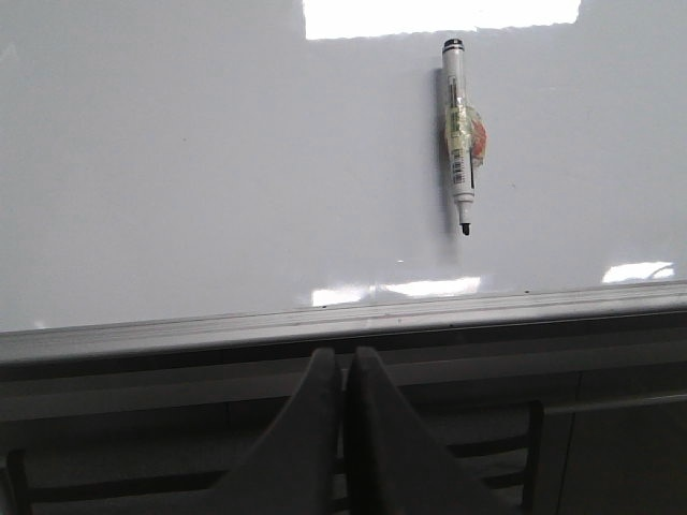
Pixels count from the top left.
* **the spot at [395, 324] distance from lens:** 34.0 centimeters.
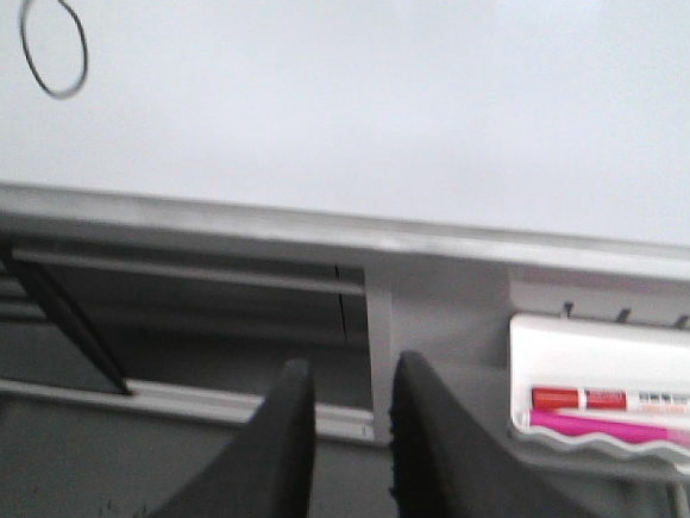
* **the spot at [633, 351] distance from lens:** 43.7 centimeters.
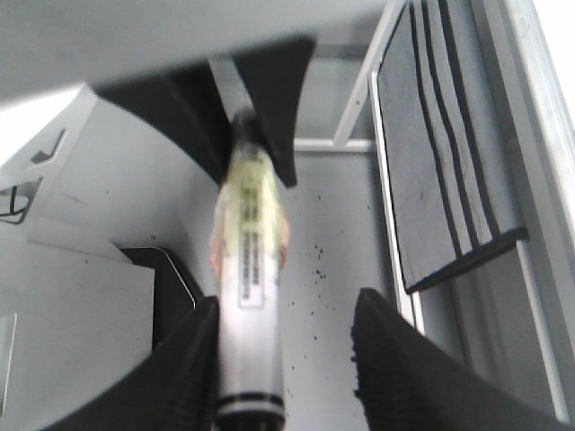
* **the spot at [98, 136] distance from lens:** 117.4 centimeters.
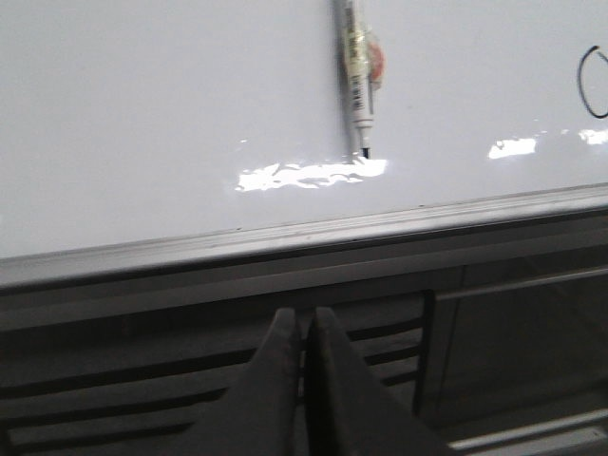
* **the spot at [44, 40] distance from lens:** 30.3 centimeters.
